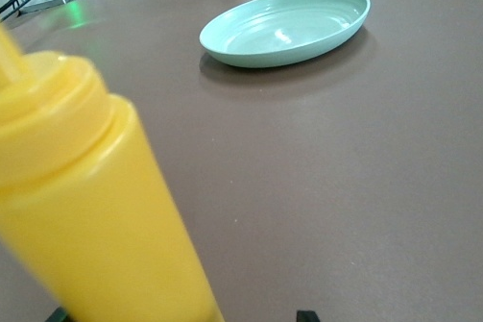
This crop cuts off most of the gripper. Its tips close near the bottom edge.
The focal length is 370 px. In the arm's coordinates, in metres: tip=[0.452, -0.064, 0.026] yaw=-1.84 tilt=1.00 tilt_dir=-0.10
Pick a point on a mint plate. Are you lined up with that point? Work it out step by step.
Mint plate: pixel (289, 27)
Going straight down, the gripper lands at: (190, 317)
Offset right in the image ≈ 0.105 m
Offset up in the image ≈ 0.392 m
Image right, in the arm's axes = (cos(yaw), sin(yaw)) = (cos(-1.84), sin(-1.84)) = (-0.266, -0.964)
Image up, in the arm's axes = (-sin(yaw), cos(yaw)) = (0.964, -0.266)
Move = offset right × image right + offset up × image up = 0.105 × (-0.266, -0.964) + 0.392 × (0.964, -0.266) = (0.350, -0.205) m
Goal = tip + move = (0.452, -0.064) + (0.350, -0.205) = (0.802, -0.269) m
Length of the move = √(0.350² + (-0.205)²) = 0.406 m
Lined up (within 0.02 m)? 0.406 ≥ 0.02, so no
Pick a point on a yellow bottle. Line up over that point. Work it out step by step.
Yellow bottle: pixel (97, 238)
Going straight down, the gripper lands at: (190, 317)
Offset right in the image ≈ 0.004 m
Offset up in the image ≈ -0.025 m, after correcting for the viewing angle (in raw pixels, the point is above the landing spot)
Image right, in the arm's axes = (cos(yaw), sin(yaw)) = (cos(-1.84), sin(-1.84)) = (-0.266, -0.964)
Image up, in the arm's axes = (-sin(yaw), cos(yaw)) = (0.964, -0.266)
Move = offset right × image right + offset up × image up = 0.004 × (-0.266, -0.964) + (-0.025) × (0.964, -0.266) = (-0.025, 0.003) m
Goal = tip + move = (0.452, -0.064) + (-0.025, 0.003) = (0.427, -0.061) m
Length of the move = √((-0.025)² + 0.003²) = 0.025 m
Lined up to begin with (within 0.02 m)? 0.025 ≥ 0.02, so no
